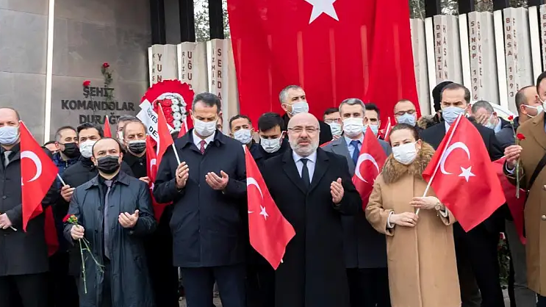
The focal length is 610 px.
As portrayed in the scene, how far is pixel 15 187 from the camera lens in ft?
17.1

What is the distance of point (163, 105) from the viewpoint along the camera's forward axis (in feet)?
25.5

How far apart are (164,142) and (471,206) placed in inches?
108

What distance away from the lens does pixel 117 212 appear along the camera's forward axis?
16.2 feet

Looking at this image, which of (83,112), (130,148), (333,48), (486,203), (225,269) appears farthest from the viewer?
(83,112)

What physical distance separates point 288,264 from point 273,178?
26.4 inches

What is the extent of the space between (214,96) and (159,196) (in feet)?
3.06

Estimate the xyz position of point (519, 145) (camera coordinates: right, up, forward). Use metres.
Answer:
(1.75, 0.05, 4.22)

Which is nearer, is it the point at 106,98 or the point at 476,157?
the point at 476,157

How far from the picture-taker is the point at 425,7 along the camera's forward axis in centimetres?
1148

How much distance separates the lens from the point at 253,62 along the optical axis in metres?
8.78

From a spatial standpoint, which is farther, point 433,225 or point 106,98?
point 106,98

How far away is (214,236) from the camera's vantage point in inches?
187

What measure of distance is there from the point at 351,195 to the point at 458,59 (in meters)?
7.44

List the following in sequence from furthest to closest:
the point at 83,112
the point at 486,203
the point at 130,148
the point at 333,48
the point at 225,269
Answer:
the point at 83,112
the point at 333,48
the point at 130,148
the point at 225,269
the point at 486,203

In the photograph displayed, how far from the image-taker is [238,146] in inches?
197

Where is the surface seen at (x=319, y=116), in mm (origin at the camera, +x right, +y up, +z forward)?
(667, 534, 8675)

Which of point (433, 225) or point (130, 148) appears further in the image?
point (130, 148)

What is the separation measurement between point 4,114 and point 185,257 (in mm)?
2079

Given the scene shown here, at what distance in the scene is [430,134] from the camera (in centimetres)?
504

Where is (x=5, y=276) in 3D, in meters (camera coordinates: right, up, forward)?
(-2.21, -1.02, 5.20)

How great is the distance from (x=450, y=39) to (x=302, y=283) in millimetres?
7820

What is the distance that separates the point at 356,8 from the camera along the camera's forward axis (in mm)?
8427
